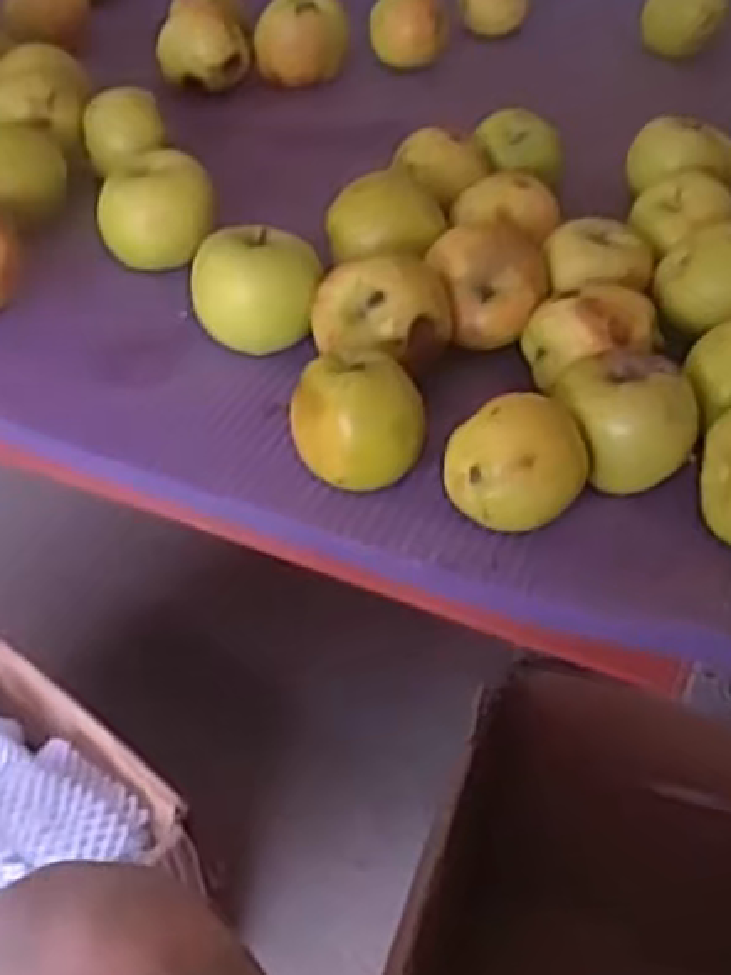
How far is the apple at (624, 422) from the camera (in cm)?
54.2
